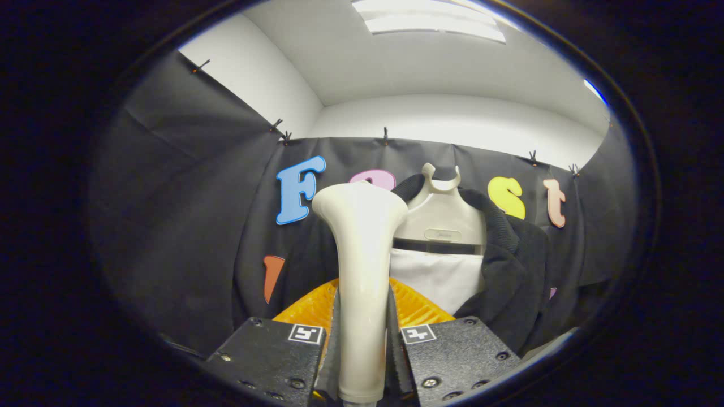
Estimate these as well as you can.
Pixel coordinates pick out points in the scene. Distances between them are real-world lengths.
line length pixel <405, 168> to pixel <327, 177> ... 34.0 cm
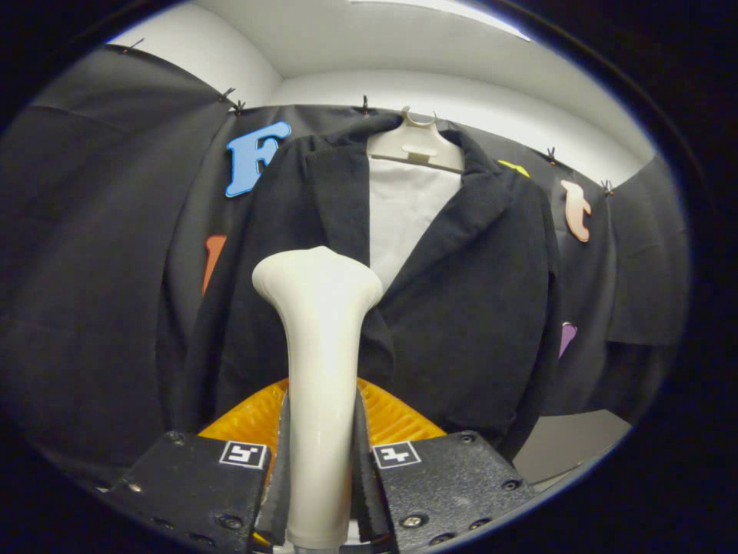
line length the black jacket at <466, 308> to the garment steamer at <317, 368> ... 15.0 cm
